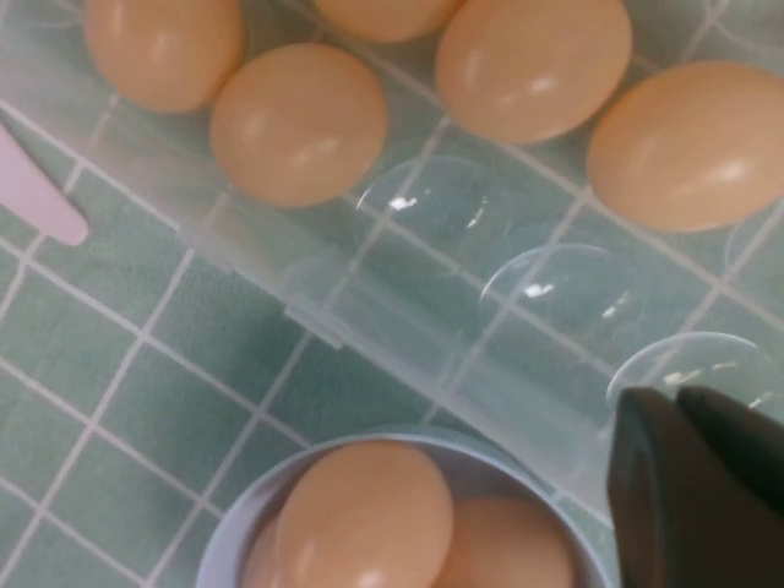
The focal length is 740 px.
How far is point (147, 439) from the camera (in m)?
0.26
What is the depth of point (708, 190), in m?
0.18
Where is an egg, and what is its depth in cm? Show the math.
Location: (527, 67)
Endpoints: (436, 71), (625, 71)
Apparent size = 625 − 436 = 189 px
Physical size ≈ 4.8 cm
Distance from the camera = focal length × physical size / apparent size = 740 × 4.8 / 189 = 18.8 cm
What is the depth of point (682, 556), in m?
0.07
